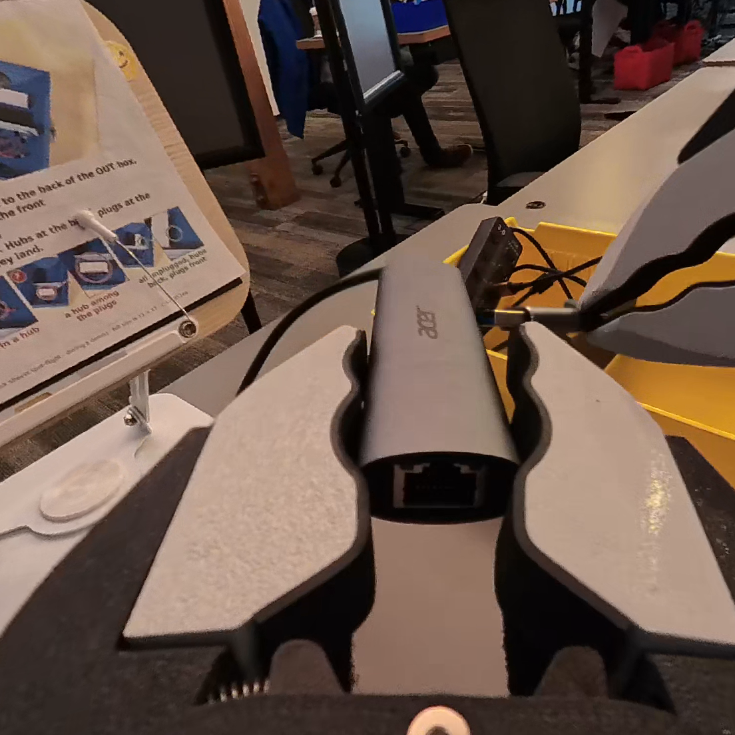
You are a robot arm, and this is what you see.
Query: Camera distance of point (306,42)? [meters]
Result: Around 2.521 meters
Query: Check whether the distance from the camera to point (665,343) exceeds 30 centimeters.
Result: No
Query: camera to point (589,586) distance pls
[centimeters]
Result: Around 6.4 centimeters
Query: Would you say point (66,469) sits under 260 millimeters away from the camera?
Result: No
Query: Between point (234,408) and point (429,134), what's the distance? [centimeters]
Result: Around 342.8 centimeters
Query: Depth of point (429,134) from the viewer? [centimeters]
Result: Around 319.5 centimeters
